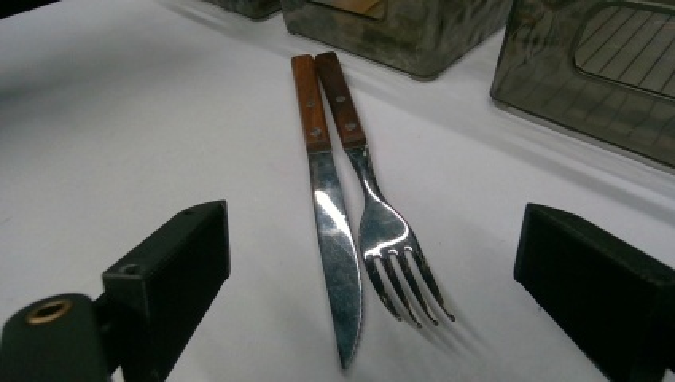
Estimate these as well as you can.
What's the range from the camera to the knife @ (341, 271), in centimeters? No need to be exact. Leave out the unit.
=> 14
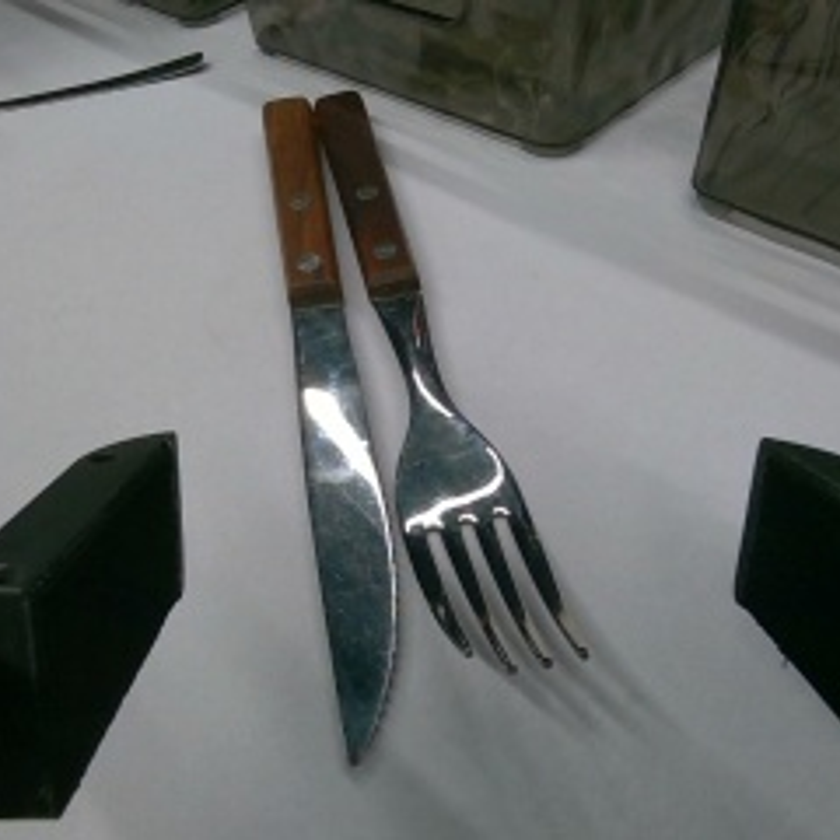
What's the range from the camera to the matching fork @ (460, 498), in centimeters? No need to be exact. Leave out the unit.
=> 15
